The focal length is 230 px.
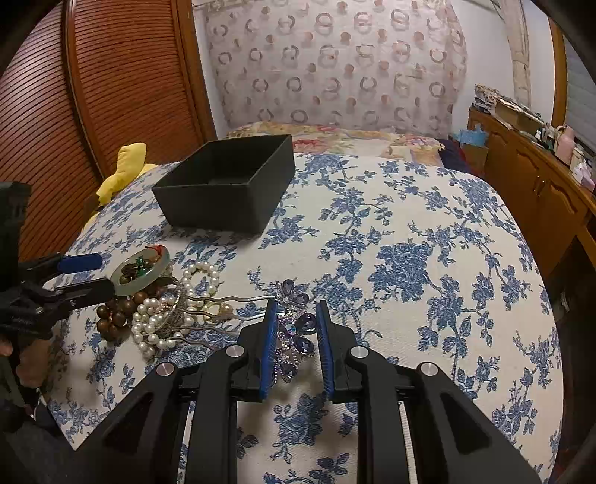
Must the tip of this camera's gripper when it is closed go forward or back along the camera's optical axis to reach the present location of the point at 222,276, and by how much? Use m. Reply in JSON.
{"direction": "forward", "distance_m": 0.060}

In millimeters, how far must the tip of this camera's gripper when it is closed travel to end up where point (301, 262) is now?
67

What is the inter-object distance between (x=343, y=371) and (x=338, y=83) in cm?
212.4

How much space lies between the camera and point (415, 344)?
0.129 metres

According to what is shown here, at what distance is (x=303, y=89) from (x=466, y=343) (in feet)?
7.053

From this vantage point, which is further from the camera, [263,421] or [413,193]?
[413,193]

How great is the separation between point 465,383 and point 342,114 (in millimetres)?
2138

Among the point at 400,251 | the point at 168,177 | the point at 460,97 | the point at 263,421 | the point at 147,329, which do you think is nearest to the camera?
the point at 263,421

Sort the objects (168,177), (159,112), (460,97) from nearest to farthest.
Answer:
(168,177), (159,112), (460,97)

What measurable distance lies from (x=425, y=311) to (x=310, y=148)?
1091mm

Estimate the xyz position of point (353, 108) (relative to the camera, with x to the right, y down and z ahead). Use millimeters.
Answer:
(497, -1259, 1693)

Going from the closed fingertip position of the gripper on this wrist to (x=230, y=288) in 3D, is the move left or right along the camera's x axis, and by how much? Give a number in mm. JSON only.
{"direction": "left", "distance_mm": 55}

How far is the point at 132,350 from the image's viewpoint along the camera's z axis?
14.2 cm

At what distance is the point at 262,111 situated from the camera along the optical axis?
6.216 feet

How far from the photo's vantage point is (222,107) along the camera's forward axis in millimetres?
1910

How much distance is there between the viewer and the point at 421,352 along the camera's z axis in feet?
0.407

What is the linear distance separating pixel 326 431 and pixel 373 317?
83 millimetres

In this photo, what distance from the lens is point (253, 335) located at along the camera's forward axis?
0.297 ft

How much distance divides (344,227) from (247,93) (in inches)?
87.11

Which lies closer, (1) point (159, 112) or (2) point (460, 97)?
(1) point (159, 112)

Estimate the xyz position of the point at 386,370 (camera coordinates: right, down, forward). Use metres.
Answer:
(0.031, 0.041, 0.067)

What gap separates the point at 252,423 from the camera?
107mm

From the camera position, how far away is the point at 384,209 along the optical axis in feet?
0.746

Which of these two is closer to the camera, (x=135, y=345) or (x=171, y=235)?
(x=135, y=345)

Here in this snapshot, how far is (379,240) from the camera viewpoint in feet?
0.648

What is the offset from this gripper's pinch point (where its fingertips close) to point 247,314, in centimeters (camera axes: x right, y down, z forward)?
(-3.7, 1.0, 3.2)

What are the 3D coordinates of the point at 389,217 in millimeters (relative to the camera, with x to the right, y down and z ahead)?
(94, -34, 217)
